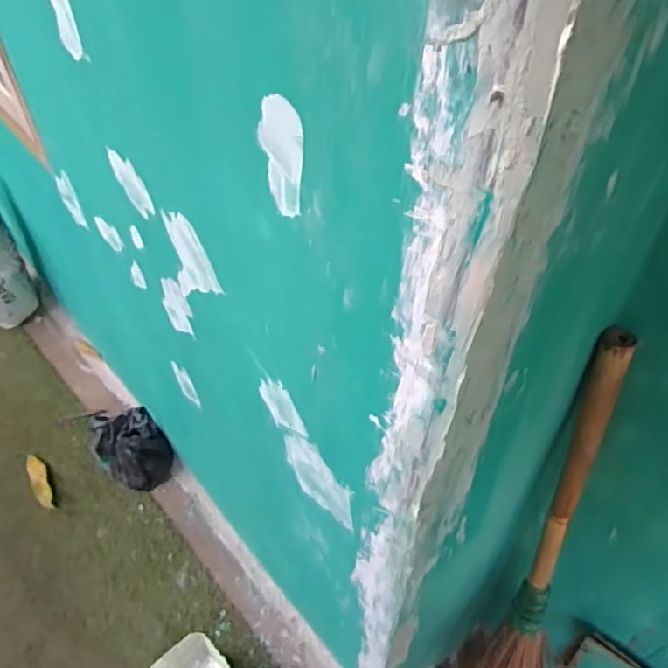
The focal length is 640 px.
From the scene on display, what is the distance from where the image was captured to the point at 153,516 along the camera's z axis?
155.0cm

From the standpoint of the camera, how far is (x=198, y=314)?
0.88m

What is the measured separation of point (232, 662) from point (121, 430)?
23.58 inches

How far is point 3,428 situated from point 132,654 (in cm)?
89.2

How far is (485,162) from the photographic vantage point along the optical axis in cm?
31.9

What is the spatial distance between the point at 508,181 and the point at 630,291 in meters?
0.36

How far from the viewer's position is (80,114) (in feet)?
2.86

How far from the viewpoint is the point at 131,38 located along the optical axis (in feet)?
1.98

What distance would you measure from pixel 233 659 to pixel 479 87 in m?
1.34

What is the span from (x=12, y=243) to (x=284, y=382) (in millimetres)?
1527

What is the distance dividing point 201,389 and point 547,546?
603 mm

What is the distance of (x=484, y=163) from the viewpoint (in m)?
0.32

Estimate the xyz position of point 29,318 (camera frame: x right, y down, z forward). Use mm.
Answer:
(-979, -49, 2021)

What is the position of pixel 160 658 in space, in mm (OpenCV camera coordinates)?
(-358, 669, 1286)

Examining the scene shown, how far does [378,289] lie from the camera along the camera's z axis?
0.46 metres

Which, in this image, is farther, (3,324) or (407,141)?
(3,324)

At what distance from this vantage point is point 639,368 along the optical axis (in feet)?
2.16

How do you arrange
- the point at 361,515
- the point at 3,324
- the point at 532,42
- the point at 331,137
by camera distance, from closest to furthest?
the point at 532,42, the point at 331,137, the point at 361,515, the point at 3,324

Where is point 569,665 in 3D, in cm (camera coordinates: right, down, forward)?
(41.2, 58.1, 110.8)

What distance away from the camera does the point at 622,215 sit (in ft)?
1.52

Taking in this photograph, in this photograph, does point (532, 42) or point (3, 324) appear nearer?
point (532, 42)

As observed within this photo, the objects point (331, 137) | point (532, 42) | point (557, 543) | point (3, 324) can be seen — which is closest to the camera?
point (532, 42)

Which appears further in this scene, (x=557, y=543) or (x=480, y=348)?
(x=557, y=543)
